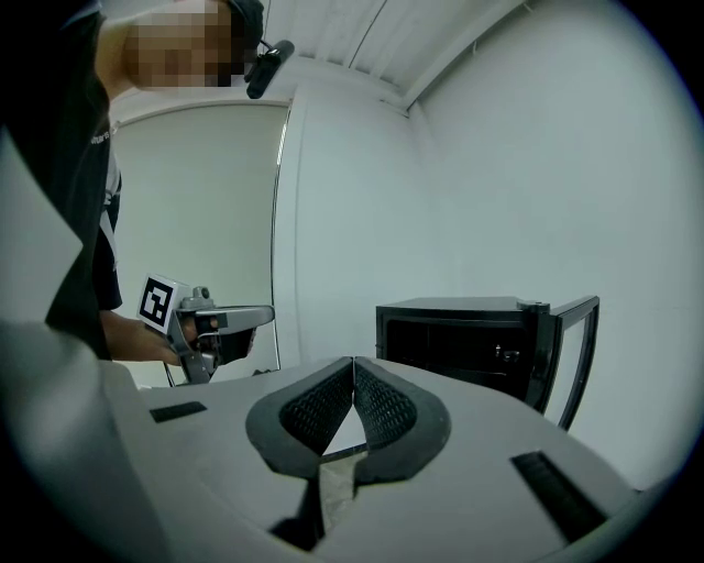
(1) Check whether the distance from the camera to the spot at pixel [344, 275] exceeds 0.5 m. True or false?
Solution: true
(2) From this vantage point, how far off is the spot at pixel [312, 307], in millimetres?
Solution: That's 834 mm.
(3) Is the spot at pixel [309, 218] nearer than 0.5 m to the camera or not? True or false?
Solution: false
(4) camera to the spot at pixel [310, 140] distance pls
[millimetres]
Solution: The depth is 872 mm.
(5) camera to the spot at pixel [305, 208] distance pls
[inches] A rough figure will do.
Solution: Roughly 33 in from the viewpoint.
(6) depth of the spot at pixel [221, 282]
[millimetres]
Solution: Roughly 831 mm from the viewpoint.
